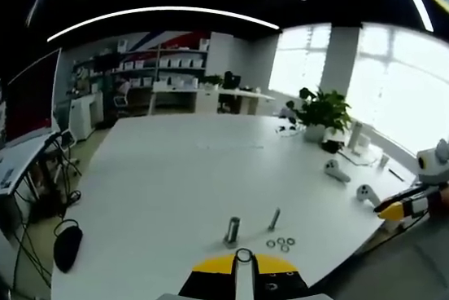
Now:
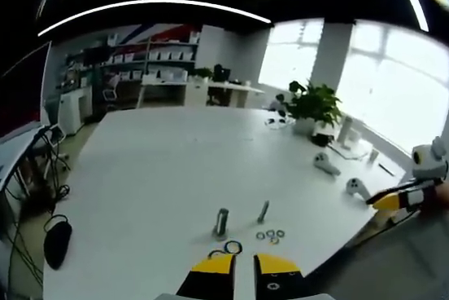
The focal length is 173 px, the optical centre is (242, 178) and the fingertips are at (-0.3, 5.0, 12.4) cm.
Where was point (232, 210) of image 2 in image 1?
[242, 218]
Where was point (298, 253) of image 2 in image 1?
[307, 261]
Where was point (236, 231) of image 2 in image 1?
[246, 239]
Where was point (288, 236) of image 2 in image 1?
[298, 243]
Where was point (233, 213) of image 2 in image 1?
[243, 221]
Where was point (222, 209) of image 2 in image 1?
[234, 218]
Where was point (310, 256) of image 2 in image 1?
[319, 265]
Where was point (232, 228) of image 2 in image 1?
[243, 236]
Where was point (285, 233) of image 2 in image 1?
[296, 241]
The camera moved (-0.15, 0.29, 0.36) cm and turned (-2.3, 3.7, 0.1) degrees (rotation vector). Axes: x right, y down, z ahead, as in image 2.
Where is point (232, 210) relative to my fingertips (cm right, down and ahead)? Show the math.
In image 1: (242, 218)
Lens distortion: small
Without the rotation = (242, 218) rotated by (2.3, -3.7, -0.1) degrees = (231, 211)
Shift in x = 231 - 232 = -1 px, too small to triangulate
Estimated depth ≈ 38.8 cm
Right of the camera ≈ -2.4 cm
Down from the camera ≈ 7.3 cm
From the fingertips = (right, down, depth) - fingertips = (-2.4, 7.3, 38.8) - (-0.3, 5.0, 12.4) = (-2.1, 2.3, 26.4) cm
Would the fingertips close on that exact spot? no
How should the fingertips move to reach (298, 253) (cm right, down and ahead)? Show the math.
In image 1: (307, 261)
Lens distortion: too large to triangulate
Estimated depth ≈ 31.9 cm
Right of the camera ≈ 11.6 cm
Down from the camera ≈ 15.5 cm
From the fingertips = (right, down, depth) - fingertips = (11.6, 15.5, 31.9) - (-0.3, 5.0, 12.4) = (11.9, 10.5, 19.5) cm
Would the fingertips close on that exact spot? no
